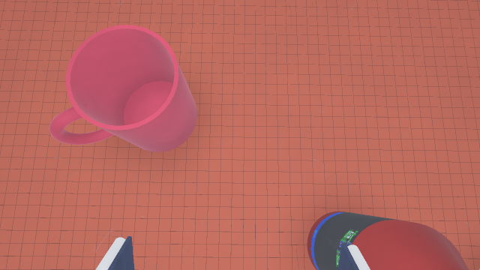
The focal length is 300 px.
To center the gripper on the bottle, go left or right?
right
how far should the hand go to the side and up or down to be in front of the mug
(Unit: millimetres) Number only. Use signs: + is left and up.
[112, 31]
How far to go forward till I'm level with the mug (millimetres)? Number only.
203
